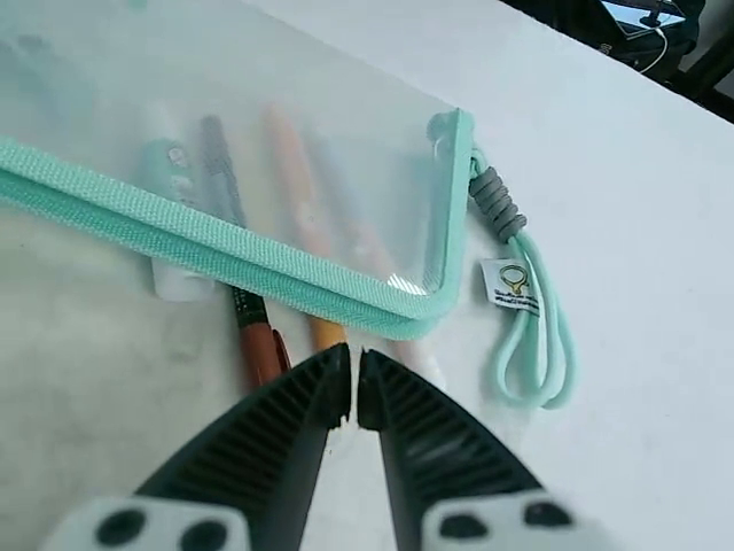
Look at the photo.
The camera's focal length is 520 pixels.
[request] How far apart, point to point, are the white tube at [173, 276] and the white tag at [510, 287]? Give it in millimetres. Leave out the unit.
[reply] 150
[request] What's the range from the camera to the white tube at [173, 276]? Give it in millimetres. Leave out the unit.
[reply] 181
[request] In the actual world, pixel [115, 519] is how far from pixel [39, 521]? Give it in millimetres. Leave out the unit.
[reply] 99
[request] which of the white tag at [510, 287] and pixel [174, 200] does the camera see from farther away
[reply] white tag at [510, 287]
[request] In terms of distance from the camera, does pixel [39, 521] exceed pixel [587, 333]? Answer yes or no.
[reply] no
